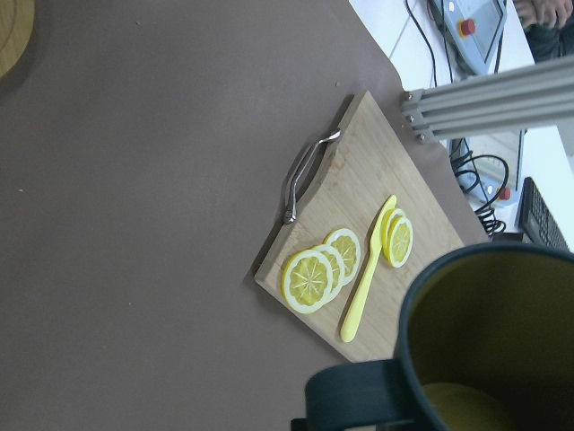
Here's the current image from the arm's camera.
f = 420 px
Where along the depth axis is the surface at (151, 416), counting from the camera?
Its depth is about 31.0 centimeters.

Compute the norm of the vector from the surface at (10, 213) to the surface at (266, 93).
22.4 centimeters

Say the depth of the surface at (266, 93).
The depth is 37.7 centimeters.

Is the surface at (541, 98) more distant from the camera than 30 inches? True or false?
False.

